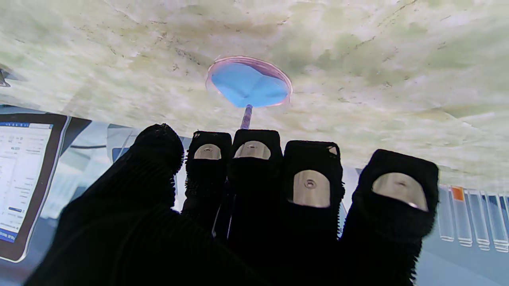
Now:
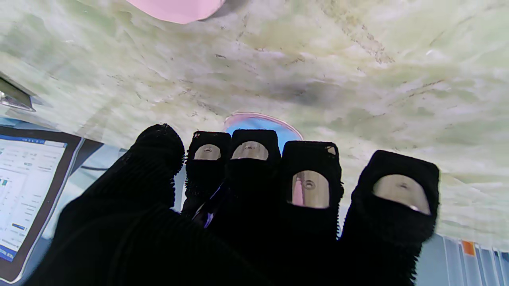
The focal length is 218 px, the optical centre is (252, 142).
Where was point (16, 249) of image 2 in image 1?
[16, 231]
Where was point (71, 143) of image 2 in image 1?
[57, 124]
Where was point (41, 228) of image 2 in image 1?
[38, 209]
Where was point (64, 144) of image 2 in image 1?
[50, 125]
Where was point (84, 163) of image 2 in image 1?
[73, 143]
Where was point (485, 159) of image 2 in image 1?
[478, 85]
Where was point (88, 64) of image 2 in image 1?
[50, 14]
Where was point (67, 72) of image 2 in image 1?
[31, 28]
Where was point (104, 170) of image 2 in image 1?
[95, 148]
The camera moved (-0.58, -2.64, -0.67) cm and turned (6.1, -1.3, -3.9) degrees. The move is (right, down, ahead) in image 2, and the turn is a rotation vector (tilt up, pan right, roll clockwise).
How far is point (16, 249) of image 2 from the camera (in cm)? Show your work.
Match in image 1: (16, 231)
Lens distortion: too large to triangulate
Depth by eye: about 51.0 cm
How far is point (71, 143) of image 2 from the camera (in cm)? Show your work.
Match in image 1: (57, 124)
Lens distortion: small
With the camera's turn undone = (57, 124) rotated by (-6.1, 1.3, 3.9) degrees = (68, 135)
Shift in y = 135 - 143 = -8 px, too small to triangulate
Depth by eye: about 64.9 cm
